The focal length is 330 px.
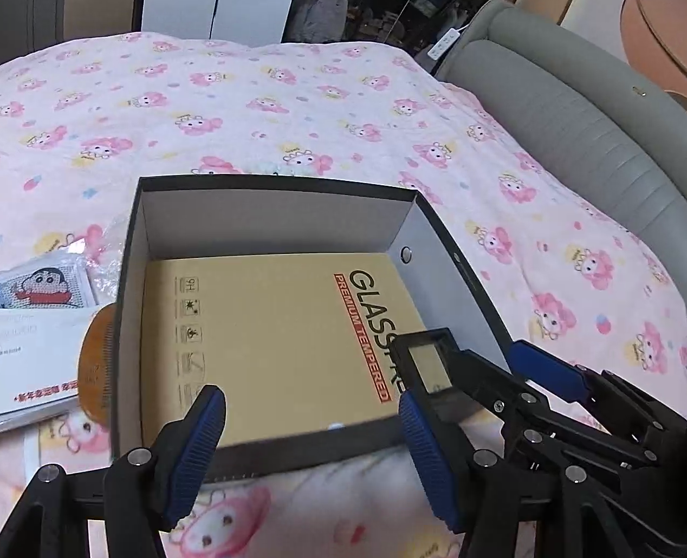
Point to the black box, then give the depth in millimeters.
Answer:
[256,192], 302 millimeters

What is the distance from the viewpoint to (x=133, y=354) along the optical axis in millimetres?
200

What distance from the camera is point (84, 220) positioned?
302mm

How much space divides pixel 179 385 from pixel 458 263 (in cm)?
27.6

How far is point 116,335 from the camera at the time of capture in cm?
16.4

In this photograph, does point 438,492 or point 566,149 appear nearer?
point 438,492

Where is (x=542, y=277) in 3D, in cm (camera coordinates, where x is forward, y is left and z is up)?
(46.9, -32.2, 0.8)

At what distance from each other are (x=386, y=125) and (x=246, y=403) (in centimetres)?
65.5

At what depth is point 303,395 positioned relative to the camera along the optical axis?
257 millimetres

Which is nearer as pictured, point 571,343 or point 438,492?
point 438,492

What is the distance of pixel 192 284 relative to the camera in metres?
0.294

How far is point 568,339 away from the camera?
39.6 centimetres

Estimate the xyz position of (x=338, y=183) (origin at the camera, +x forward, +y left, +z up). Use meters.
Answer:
(0.329, 0.004, 0.096)

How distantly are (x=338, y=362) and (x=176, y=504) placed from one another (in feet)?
0.763

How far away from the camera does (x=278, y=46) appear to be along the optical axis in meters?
0.898

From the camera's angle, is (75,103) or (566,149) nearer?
(75,103)

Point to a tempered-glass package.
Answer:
(278, 343)

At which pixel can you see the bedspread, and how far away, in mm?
[256,94], 625 mm

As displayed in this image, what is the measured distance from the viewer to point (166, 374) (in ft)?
0.758

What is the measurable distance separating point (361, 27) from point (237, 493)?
214.0 centimetres
